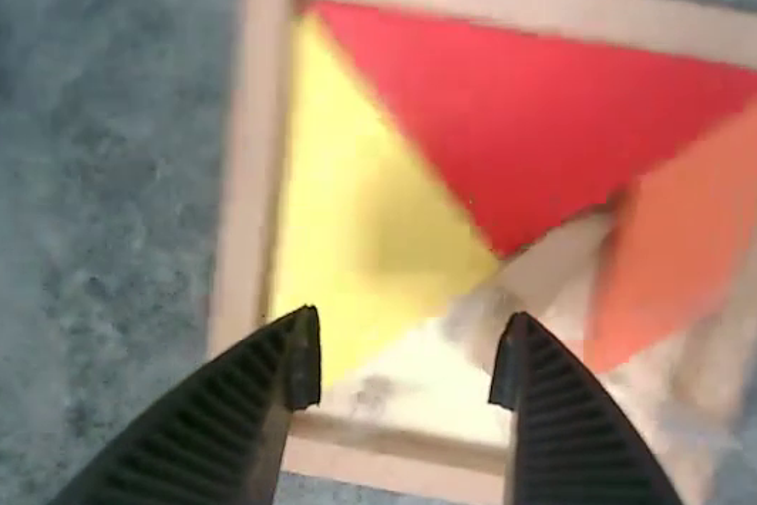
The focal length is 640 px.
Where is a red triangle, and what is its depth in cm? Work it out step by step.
Position in the image: (534, 125)
Opposite edges: (511, 251), (547, 37)
Apparent size = √((547 − 511)² + (251 − 37)²) = 217 px
Physical size ≈ 4.5 cm
Distance from the camera = focal length × physical size / apparent size = 640 × 4.5 / 217 = 13.3 cm
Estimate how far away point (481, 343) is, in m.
0.154
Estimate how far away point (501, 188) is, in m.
0.136
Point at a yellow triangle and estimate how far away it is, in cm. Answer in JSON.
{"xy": [379, 248], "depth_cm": 14.1}
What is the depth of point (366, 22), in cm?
13.0
